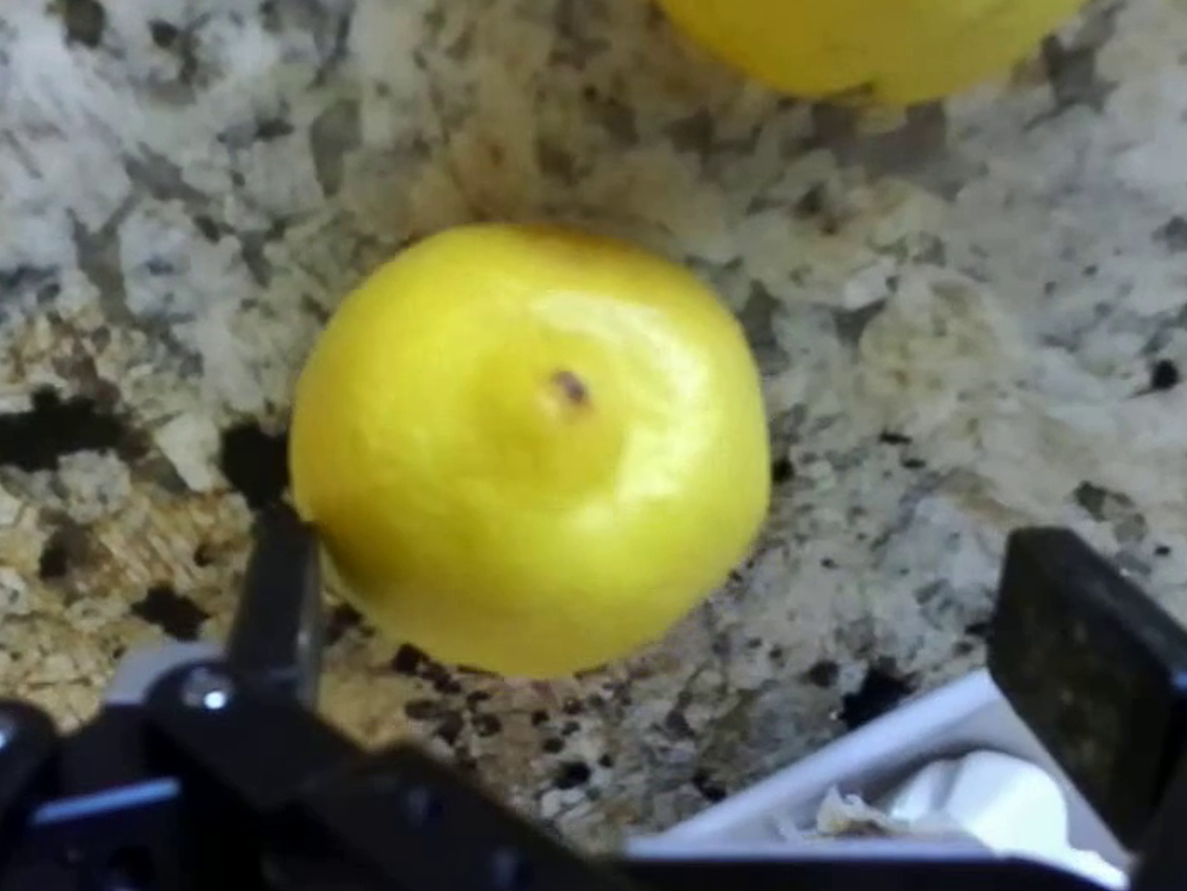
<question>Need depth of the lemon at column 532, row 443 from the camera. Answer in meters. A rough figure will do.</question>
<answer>0.15m</answer>
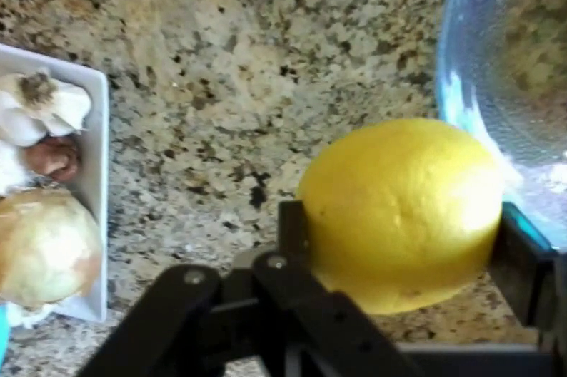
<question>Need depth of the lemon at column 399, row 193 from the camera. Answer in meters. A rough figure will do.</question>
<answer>0.14m</answer>
